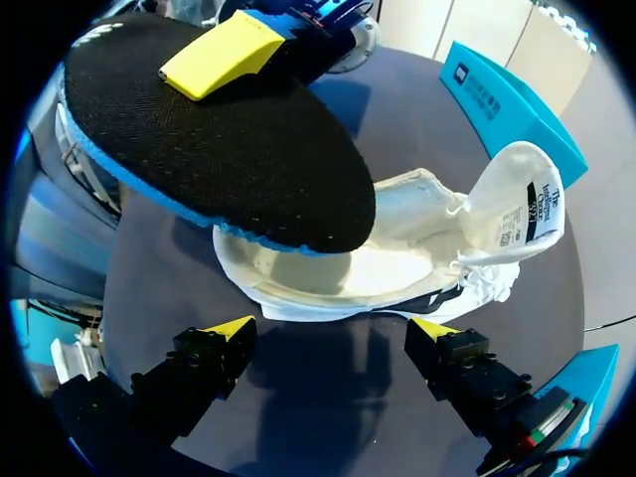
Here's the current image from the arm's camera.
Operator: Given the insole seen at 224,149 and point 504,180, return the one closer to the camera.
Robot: insole seen at 224,149
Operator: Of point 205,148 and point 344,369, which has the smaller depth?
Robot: point 205,148
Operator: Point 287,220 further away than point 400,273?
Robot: No
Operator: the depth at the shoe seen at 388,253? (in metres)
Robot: 0.190
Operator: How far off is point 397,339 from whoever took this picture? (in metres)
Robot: 0.183
